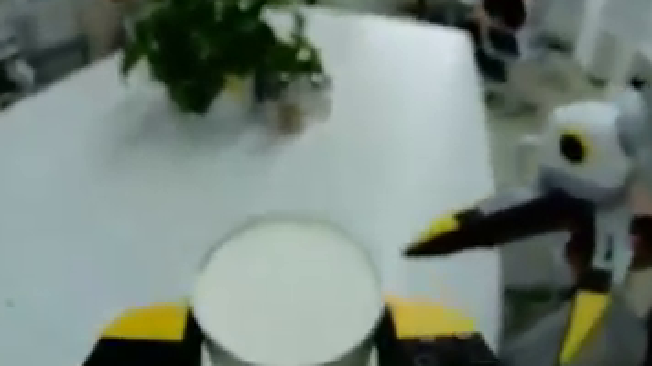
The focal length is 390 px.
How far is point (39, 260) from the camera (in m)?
0.472
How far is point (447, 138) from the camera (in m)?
0.802
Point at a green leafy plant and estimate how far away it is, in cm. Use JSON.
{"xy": [195, 39], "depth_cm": 64.4}
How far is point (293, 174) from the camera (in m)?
0.682
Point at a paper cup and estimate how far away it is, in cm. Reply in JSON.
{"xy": [288, 304], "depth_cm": 9.2}
